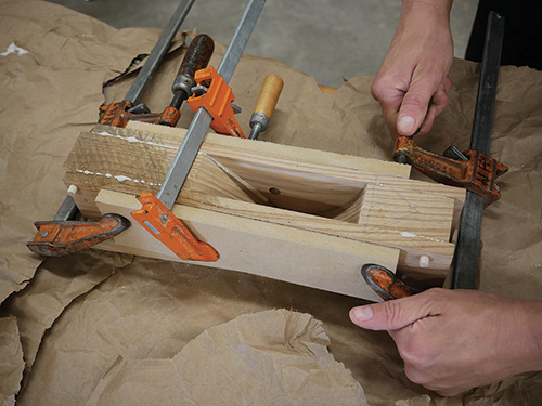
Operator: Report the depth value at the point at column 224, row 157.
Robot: 49.4 cm
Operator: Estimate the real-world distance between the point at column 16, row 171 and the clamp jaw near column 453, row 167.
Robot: 37.5 cm
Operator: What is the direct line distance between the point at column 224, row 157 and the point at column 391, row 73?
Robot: 17.0 cm
